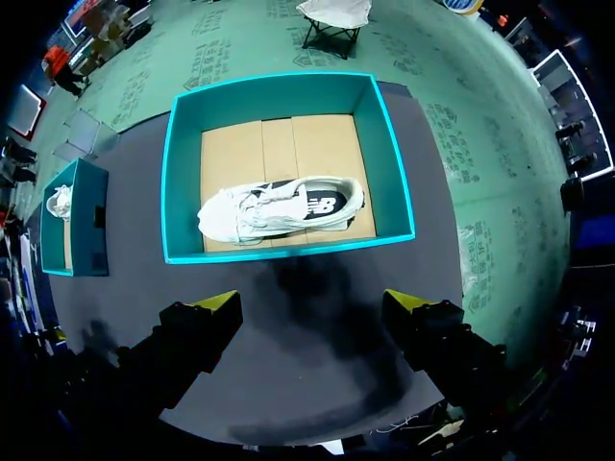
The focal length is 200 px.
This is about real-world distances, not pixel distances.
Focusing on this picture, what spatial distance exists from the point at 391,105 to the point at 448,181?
3.944 feet

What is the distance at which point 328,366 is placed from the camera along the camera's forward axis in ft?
1.201

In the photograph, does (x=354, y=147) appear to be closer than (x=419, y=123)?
Yes

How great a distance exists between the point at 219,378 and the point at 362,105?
27.37 inches

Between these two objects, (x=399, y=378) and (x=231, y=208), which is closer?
(x=231, y=208)

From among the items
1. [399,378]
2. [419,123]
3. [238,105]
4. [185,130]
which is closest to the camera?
[185,130]

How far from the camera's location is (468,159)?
136.8 cm

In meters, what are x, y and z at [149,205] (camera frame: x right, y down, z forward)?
(-0.388, -0.038, 0.372)

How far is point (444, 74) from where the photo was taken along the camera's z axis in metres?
1.510

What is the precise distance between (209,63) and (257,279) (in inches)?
77.97

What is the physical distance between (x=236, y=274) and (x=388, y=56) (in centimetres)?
225.4

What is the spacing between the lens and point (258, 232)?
30.9 cm

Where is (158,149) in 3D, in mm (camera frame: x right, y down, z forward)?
(-393, -184, 388)

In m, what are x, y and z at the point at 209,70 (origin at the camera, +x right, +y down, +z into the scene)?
(-0.912, -1.334, 1.264)

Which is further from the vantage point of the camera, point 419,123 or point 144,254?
point 419,123

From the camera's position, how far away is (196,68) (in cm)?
125.8

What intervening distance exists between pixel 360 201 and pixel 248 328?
1.086 feet

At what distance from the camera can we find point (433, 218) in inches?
16.80

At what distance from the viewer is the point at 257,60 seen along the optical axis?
1300 millimetres

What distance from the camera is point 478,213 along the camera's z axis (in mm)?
1305

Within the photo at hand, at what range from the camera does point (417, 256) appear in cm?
41.1

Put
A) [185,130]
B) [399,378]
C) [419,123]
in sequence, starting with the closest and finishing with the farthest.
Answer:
[185,130] < [399,378] < [419,123]

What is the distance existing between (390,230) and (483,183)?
1.804 metres
